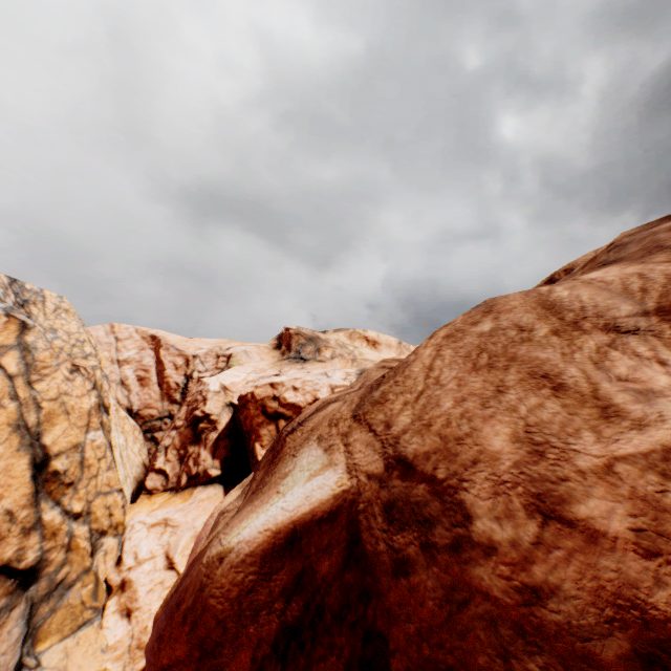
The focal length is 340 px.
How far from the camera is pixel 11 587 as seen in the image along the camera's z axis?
15.7m

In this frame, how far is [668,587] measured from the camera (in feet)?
6.34

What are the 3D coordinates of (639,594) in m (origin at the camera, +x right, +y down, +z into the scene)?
(1.77, 1.52, 1.96)

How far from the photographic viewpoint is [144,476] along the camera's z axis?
31844 millimetres

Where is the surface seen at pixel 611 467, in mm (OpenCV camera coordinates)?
(1949, 928, 2367)

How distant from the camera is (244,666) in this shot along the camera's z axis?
11.0 feet

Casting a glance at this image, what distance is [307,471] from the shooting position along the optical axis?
12.6 ft

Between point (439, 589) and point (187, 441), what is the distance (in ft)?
94.6

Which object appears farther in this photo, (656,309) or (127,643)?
(127,643)

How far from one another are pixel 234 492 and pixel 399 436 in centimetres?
1201

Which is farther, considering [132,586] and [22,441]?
[132,586]

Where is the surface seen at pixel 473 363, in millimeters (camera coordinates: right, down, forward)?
(1588, 320, 3863)

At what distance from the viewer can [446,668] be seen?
7.54 feet

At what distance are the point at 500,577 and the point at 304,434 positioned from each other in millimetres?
2988

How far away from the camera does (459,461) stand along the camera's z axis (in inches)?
112

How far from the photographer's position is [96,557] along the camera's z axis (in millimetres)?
19453

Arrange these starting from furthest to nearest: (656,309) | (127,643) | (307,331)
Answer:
(307,331) → (127,643) → (656,309)

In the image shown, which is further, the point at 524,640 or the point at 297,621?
the point at 297,621

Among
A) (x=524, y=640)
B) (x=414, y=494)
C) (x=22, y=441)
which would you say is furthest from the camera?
(x=22, y=441)

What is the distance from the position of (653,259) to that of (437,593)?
5298mm

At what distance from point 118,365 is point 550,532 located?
146 ft

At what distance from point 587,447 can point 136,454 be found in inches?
1483

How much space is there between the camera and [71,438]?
761 inches
